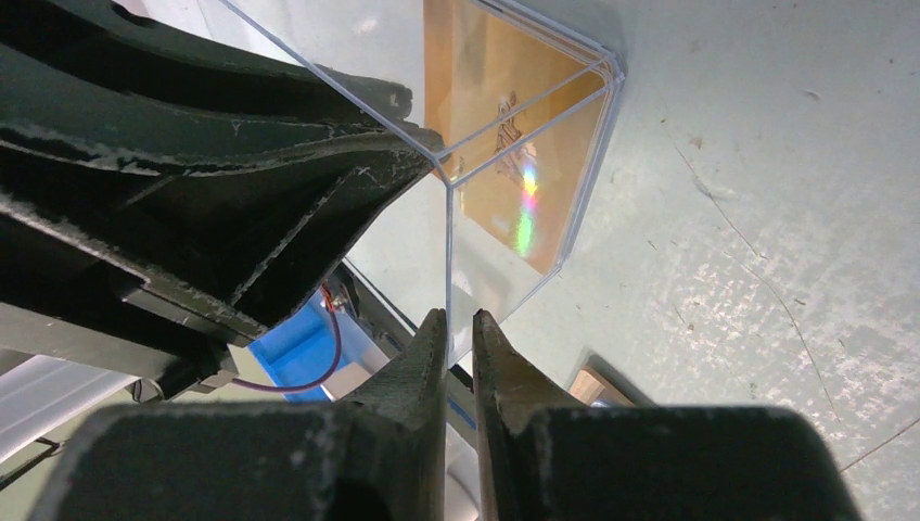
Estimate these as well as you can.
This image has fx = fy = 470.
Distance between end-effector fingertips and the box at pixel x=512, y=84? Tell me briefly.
Close to 7.3 centimetres.
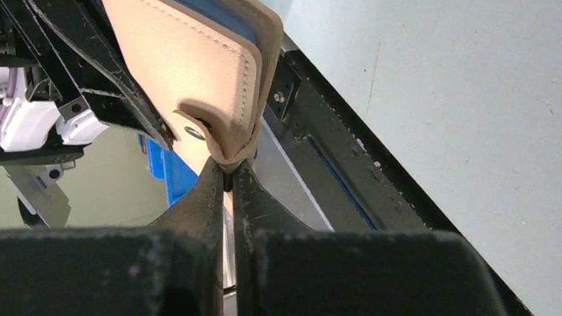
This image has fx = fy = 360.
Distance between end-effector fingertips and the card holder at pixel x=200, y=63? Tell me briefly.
Close to 5.0 centimetres.
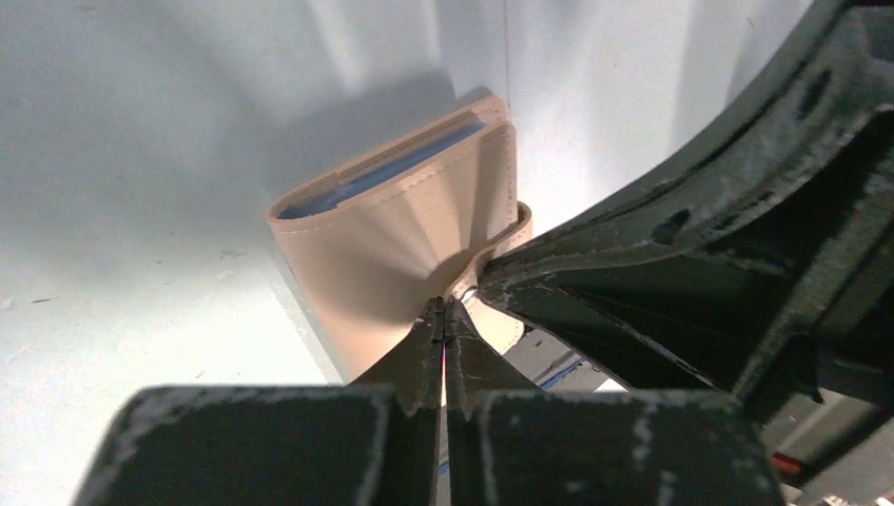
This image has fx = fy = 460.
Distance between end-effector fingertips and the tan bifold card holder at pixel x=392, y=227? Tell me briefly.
Close to 3.9 centimetres.
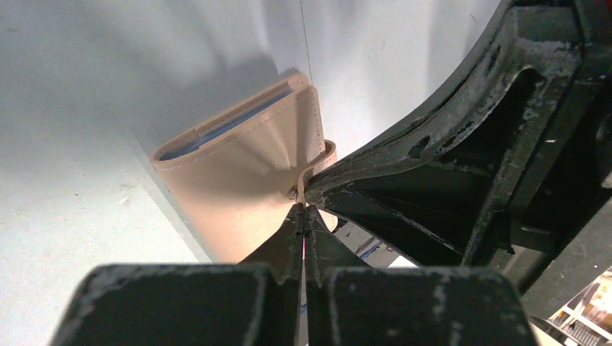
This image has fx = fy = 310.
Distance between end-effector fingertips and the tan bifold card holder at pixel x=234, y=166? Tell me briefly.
Close to 4.1 centimetres.
